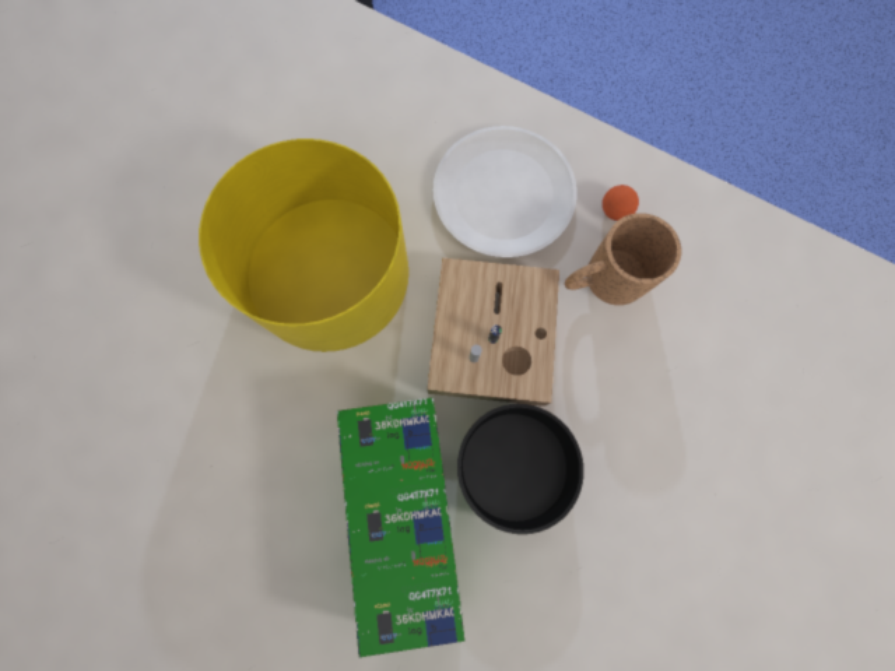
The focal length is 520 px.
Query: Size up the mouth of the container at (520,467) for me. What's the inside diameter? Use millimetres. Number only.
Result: 113
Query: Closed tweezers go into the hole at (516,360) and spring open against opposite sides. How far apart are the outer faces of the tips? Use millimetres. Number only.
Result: 30
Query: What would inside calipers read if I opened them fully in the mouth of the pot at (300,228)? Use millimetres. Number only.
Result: 178
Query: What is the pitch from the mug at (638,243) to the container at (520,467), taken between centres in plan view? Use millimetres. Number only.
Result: 242
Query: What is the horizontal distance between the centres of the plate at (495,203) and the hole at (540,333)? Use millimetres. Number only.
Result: 177
